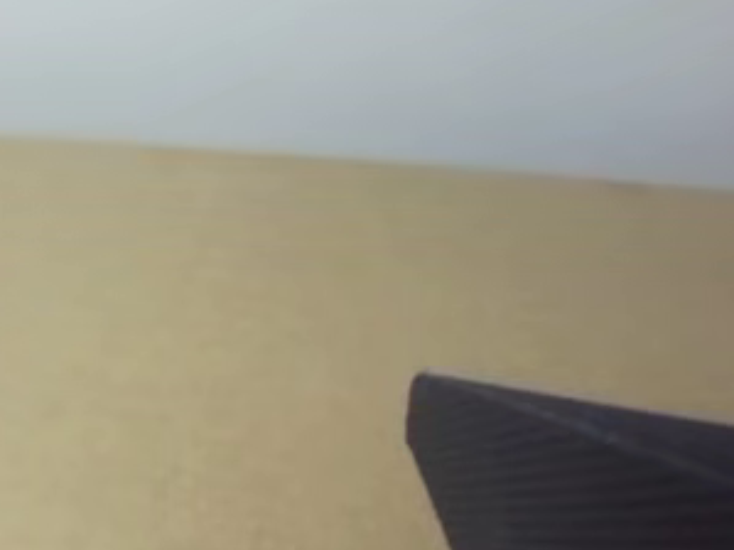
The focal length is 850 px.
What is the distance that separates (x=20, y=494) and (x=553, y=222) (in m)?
0.368

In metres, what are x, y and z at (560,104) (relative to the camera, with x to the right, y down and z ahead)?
(0.172, -0.142, 0.715)

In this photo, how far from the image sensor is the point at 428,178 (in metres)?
0.545

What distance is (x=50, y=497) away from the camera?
24.7 cm

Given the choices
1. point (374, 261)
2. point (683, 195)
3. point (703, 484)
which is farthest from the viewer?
point (683, 195)

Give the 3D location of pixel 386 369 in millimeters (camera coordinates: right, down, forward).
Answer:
(9, 39, 349)

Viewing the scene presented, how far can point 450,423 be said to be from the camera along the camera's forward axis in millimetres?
105

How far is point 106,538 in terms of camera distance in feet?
0.780

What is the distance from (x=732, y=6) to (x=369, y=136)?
36.3 centimetres

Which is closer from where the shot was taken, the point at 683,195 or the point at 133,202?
the point at 133,202

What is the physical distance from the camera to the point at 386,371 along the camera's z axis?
0.347m

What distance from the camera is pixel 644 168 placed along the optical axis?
762mm

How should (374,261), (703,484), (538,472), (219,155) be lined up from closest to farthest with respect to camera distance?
1. (703,484)
2. (538,472)
3. (374,261)
4. (219,155)

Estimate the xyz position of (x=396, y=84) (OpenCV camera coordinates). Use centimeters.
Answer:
(2.6, -15.3, 67.8)

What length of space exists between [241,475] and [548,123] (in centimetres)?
52.5

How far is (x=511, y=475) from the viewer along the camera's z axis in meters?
0.092

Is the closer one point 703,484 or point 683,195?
point 703,484

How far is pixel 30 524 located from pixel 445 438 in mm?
176

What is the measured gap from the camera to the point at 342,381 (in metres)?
0.336

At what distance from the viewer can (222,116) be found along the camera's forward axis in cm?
66.3

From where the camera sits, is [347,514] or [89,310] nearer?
[347,514]

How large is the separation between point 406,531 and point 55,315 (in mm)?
169

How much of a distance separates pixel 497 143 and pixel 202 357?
0.452 metres
